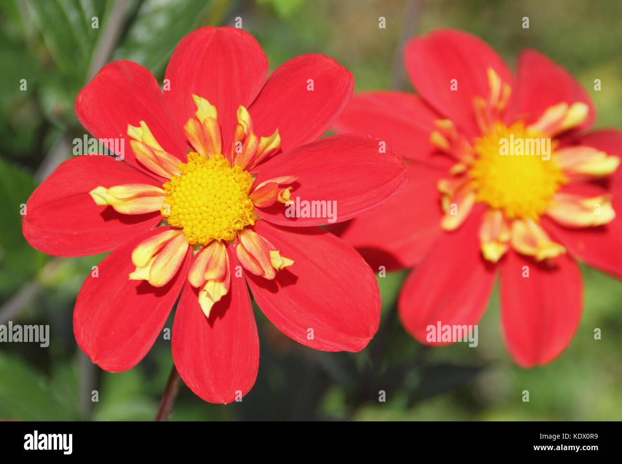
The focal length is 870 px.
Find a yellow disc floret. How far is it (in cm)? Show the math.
Position in the image: (516, 171)
Edge pixels: (488, 132), (543, 213)
Size in the image = sqrt((543 - 488)**2 + (213 - 132)**2) = 98 px
Physical size ~ 2.6 cm
Distance from the camera = focal length * physical size / size in the image = 870 * 2.6 / 98 = 23.1 cm
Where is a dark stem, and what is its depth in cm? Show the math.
Position in the image: (168, 396)
Edge pixels: (161, 422), (174, 364)
Size in the image = sqrt((174 - 161)**2 + (422 - 364)**2) = 59 px
Physical size ~ 1.3 cm
Distance from the camera = focal length * physical size / size in the image = 870 * 1.3 / 59 = 19.2 cm
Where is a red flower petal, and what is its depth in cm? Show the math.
Position in the image: (217, 343)
Edge pixels: (216, 402), (228, 246)
Size in the image = sqrt((228 - 216)**2 + (402 - 246)**2) = 156 px
Physical size ~ 3.4 cm
Distance from the camera = focal length * physical size / size in the image = 870 * 3.4 / 156 = 19.0 cm
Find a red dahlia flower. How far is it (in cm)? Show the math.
Position in the image: (216, 211)
Edge pixels: (122, 370), (294, 58)
Size in the image = sqrt((294 - 122)**2 + (370 - 58)**2) = 356 px
Physical size ~ 7.9 cm
Distance from the camera = focal length * physical size / size in the image = 870 * 7.9 / 356 = 19.3 cm
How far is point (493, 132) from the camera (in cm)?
23.7
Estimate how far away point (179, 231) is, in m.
0.195
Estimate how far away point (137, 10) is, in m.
0.259
